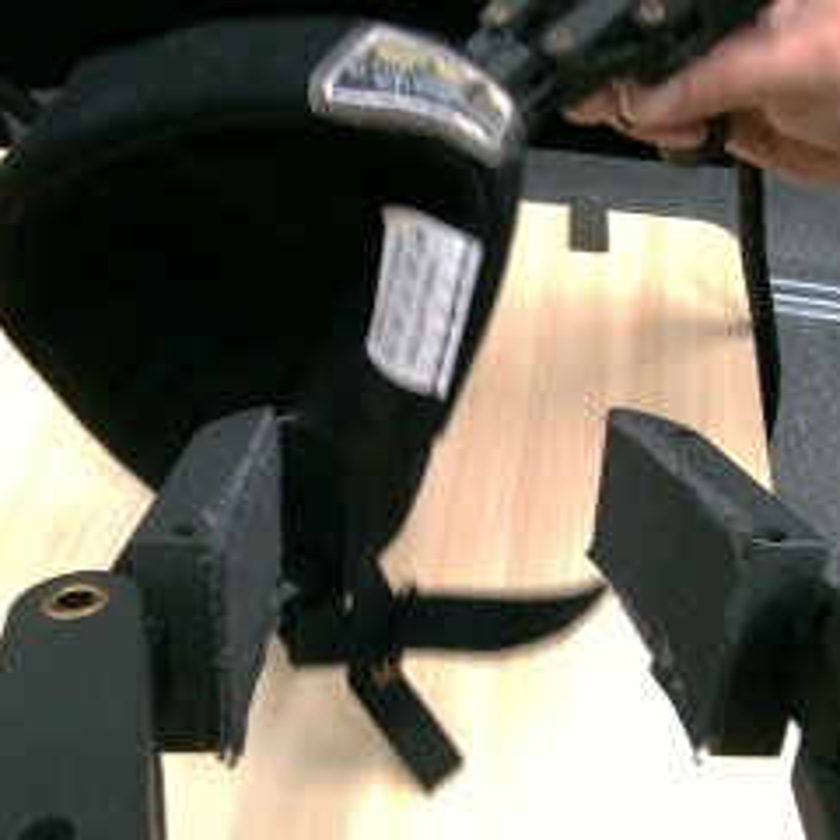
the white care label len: 4.0 cm
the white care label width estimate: 2.3 cm
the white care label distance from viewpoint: 17.9 cm
